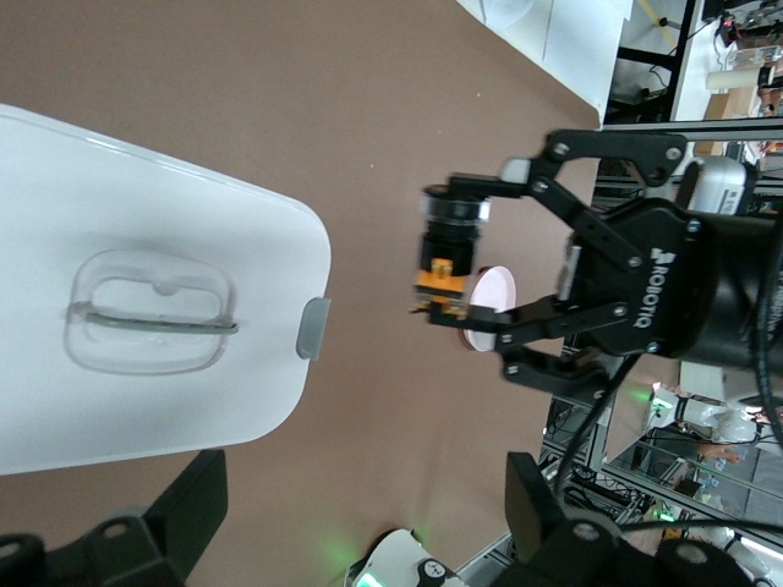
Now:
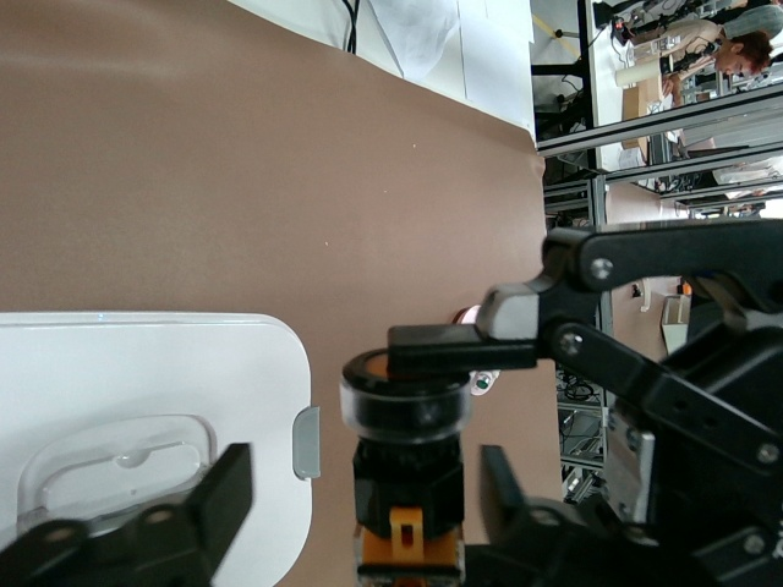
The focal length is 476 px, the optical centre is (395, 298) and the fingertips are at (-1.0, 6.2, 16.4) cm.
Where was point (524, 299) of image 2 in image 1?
[520, 161]
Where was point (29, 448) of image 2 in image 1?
[87, 250]
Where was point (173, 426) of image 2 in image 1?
[203, 273]
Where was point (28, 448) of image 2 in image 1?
[86, 250]
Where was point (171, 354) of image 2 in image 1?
[214, 210]
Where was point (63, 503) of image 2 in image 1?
[105, 304]
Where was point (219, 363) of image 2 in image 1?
[252, 232]
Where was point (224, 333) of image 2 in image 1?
[262, 206]
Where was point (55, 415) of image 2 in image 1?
[112, 230]
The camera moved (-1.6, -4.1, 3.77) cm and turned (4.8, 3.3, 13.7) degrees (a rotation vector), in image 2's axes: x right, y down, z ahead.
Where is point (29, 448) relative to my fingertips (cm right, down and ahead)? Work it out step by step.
In image 1: (87, 250)
Lens distortion: small
Without the rotation = (87, 250) rotated by (-4.8, -3.3, -13.7) degrees = (48, 369)
Disparity in y = 369 - 448 = -79 px
Pixels from centre = 369 - 298 = 71 px
Depth = (focal length * move down - pixels from centre * move ahead) / disparity = (476 * (-4.1) - 71 * 3.77) / (-79) = (-1951.6 - 267.67) / (-79) = -2219.27 / (-79) = 28.1 cm
Right of the camera ≈ -21.8 cm
Down from the camera ≈ 8.9 cm
Offset = (right, down, depth) - fingertips = (-21.8, 8.9, 28.1) - (-1.0, 6.2, 16.4) = (-20.8, 2.7, 11.7) cm
If I closed now, would that point be between the fingertips? no
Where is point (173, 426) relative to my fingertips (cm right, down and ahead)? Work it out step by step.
In image 1: (203, 273)
Lens distortion: small
Without the rotation = (203, 273) rotated by (-4.8, -3.3, -13.7) degrees = (174, 363)
Disparity in y = 363 - 426 = -63 px
Pixels from centre = 363 - 298 = 65 px
Depth = (focal length * move down - pixels from centre * move ahead) / disparity = (476 * (-4.1) - 65 * 3.77) / (-63) = (-1951.6 - 245.05) / (-63) = -2196.65 / (-63) = 34.9 cm
Right of the camera ≈ -16.5 cm
Down from the camera ≈ 9.4 cm
Offset = (right, down, depth) - fingertips = (-16.5, 9.4, 34.9) - (-1.0, 6.2, 16.4) = (-15.5, 3.2, 18.5) cm
If I closed now, would that point be between the fingertips? no
